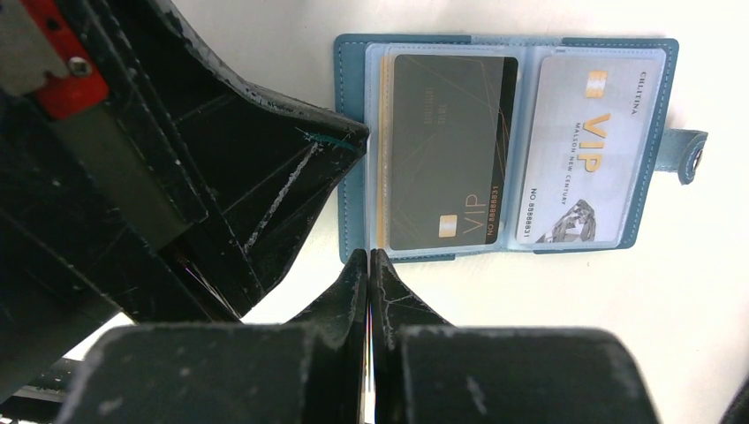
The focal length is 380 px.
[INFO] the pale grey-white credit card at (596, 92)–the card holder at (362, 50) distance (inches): 4.3
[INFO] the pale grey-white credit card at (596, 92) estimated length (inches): 3.6
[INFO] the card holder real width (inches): 4.0
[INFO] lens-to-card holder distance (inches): 6.2
